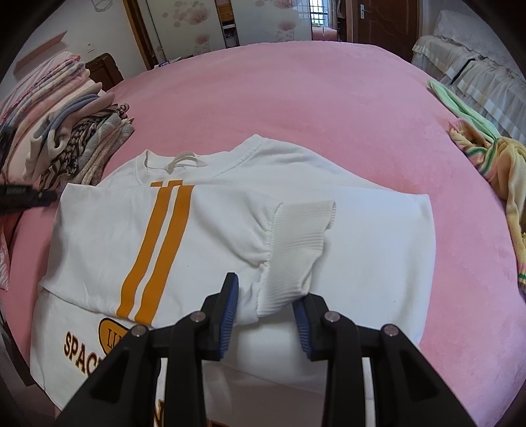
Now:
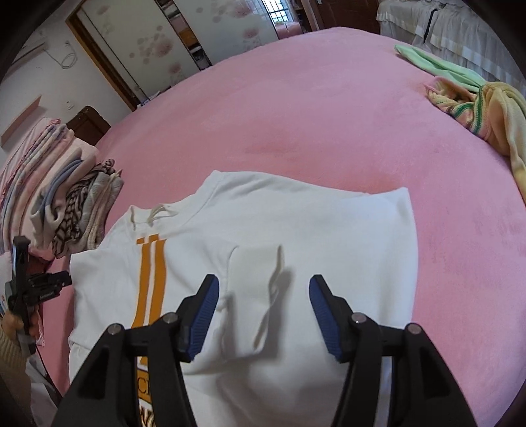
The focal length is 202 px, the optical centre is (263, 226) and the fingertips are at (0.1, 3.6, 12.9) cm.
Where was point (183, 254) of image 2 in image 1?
[216, 202]
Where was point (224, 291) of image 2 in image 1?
[267, 245]
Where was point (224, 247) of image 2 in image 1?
[269, 201]
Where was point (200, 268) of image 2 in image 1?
[237, 220]
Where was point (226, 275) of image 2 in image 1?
[271, 229]
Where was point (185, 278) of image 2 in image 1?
[215, 227]
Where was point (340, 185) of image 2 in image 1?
[371, 178]
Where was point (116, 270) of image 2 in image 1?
[117, 212]
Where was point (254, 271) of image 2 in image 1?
[304, 224]
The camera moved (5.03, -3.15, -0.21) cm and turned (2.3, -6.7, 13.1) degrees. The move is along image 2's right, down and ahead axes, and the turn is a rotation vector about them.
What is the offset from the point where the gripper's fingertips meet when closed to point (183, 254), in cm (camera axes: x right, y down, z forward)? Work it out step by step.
In image 1: (216, 202)
Lens distortion: small
With the camera's turn undone = (216, 202) rotated by (-2.3, 6.7, -13.1) degrees = (237, 219)
Parallax in x = 237 - 183 = 54 px
Pixels from centre = 237 - 263 = -26 px
Depth = (focal length * move right - pixels from centre * move ahead) / parallax = (202 * 5.03 - (-26) * (-0.21)) / 54 = (1016.06 - 5.46) / 54 = 1010.6 / 54 = 18.7 cm
Right of the camera ≈ -7.9 cm
Down from the camera ≈ 2.8 cm
Offset = (right, down, depth) - fingertips = (-7.9, 2.8, 18.7) - (0.1, 3.6, 12.9) = (-8.0, -0.8, 5.8) cm
Between the fingers? no
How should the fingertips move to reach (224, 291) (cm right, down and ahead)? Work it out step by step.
In image 1: (267, 245)
Lens distortion: small
With the camera's turn undone = (267, 245) rotated by (-2.3, 6.7, -13.1) degrees = (296, 249)
Parallax in x = 296 - 224 = 72 px
Pixels from centre = 296 - 263 = 33 px
Depth = (focal length * move right - pixels from centre * move ahead) / parallax = (202 * 5.03 - 33 * (-0.21)) / 72 = (1016.06 - (-6.93)) / 72 = 1022.99 / 72 = 14.2 cm
Right of the camera ≈ -3.0 cm
Down from the camera ≈ 4.9 cm
Offset = (right, down, depth) - fingertips = (-3.0, 4.9, 14.2) - (0.1, 3.6, 12.9) = (-3.1, 1.3, 1.3) cm
Between the fingers? maybe
